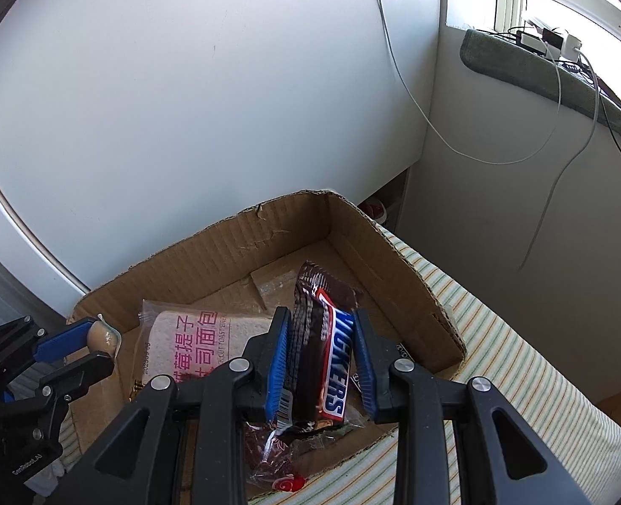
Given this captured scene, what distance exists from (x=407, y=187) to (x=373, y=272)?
492 mm

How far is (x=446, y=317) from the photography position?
12.7cm

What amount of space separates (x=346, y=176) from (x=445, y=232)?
347 millimetres

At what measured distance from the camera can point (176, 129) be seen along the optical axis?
0.18 meters

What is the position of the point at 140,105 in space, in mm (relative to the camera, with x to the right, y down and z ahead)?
(-128, -109, 141)

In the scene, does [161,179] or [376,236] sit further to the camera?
[161,179]

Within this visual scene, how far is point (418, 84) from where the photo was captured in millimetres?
353

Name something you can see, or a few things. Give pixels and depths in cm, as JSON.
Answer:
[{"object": "striped cloth", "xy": [507, 364], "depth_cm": 15.3}]

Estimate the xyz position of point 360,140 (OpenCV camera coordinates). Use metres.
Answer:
(0.072, -0.163, 0.351)

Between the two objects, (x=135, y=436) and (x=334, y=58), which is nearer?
(x=135, y=436)

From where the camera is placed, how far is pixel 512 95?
271 mm

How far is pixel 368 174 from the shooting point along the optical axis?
1.393 ft

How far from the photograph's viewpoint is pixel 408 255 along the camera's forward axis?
0.23 metres

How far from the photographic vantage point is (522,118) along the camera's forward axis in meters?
0.28

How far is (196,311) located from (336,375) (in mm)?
110

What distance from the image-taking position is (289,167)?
0.29 m

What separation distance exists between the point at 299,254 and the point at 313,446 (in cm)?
15.8

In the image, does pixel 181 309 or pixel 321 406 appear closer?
pixel 321 406
